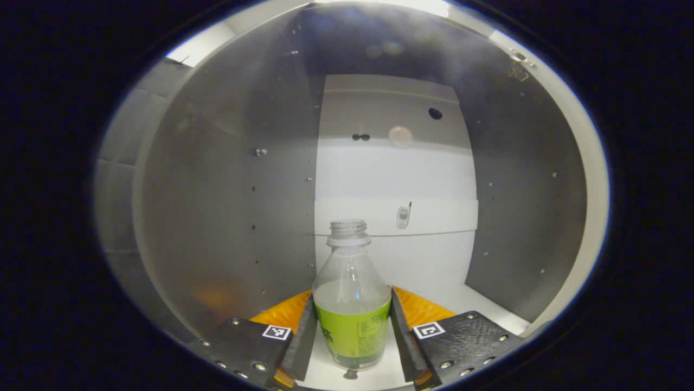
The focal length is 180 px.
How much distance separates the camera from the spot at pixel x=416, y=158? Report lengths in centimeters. 35.0cm
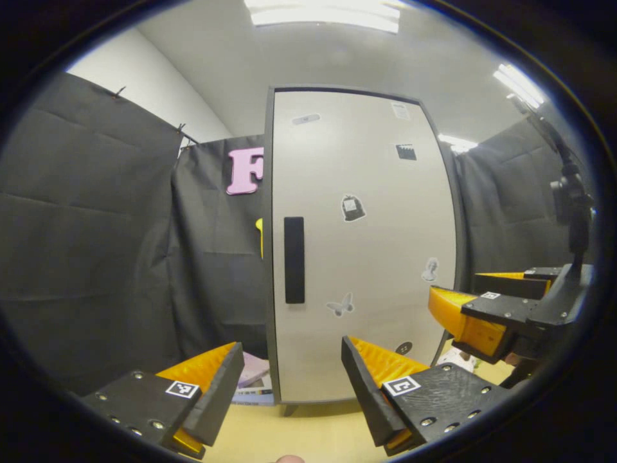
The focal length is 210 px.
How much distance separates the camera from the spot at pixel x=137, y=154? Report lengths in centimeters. 72.0cm
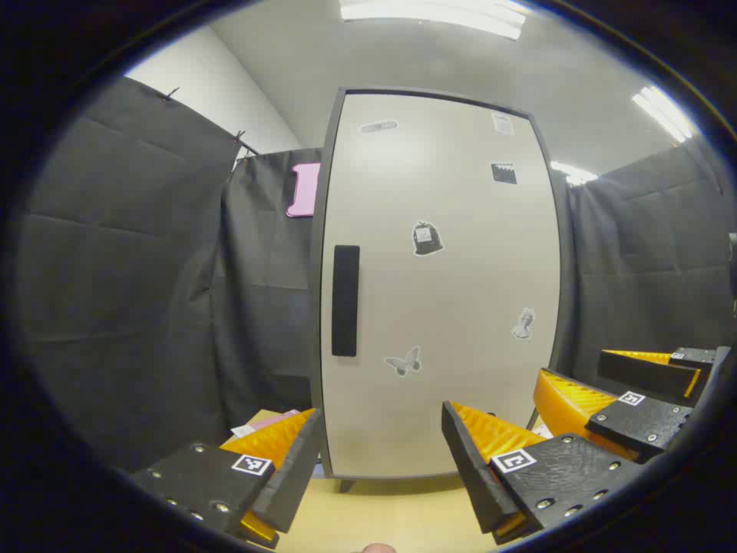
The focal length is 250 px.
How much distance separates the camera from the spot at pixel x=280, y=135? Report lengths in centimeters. 203.3cm
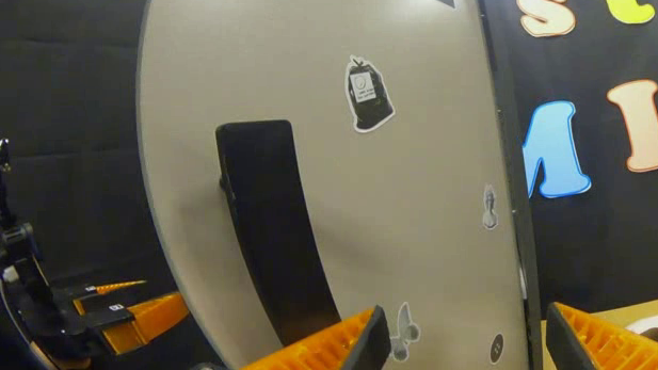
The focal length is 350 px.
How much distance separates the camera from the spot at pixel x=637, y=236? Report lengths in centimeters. 60.3cm
